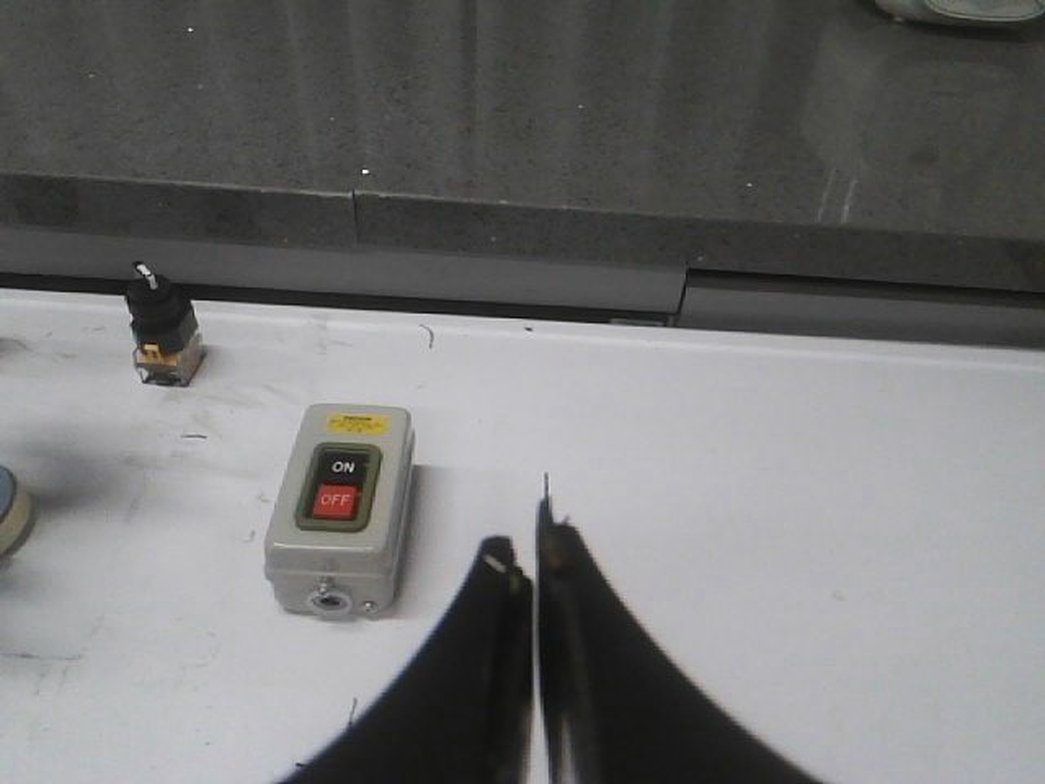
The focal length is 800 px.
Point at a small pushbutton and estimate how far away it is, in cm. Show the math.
Position in the image: (160, 325)
Endpoints: (158, 275), (172, 384)
Span in the image = sqrt((172 - 158)^2 + (384 - 275)^2) = 110 px
Actual span: about 6.9 cm
Depth = focal length * actual span / span in the image = 800 * 6.9 / 110 = 50.2 cm
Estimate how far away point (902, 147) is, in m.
0.599
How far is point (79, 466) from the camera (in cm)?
45.0
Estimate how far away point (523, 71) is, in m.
0.679
